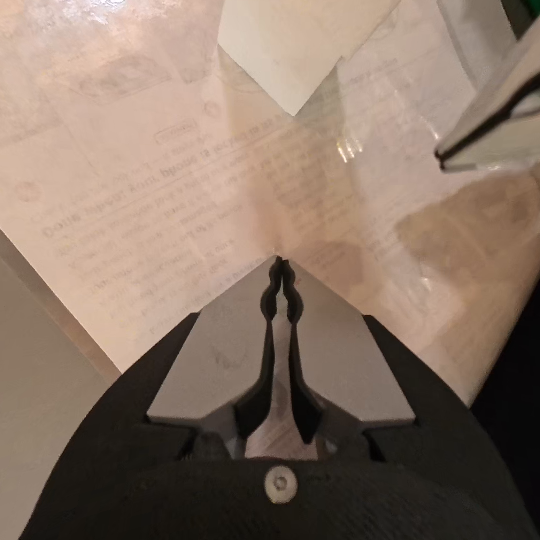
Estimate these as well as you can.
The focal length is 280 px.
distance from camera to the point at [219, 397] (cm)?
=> around 6.7 centimetres
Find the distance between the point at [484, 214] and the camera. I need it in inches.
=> around 7.5 inches
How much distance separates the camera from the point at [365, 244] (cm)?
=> around 16.5 centimetres
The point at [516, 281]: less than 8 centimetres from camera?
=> no
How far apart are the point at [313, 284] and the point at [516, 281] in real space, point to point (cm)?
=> around 18.0 centimetres
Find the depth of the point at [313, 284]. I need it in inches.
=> around 4.3 inches
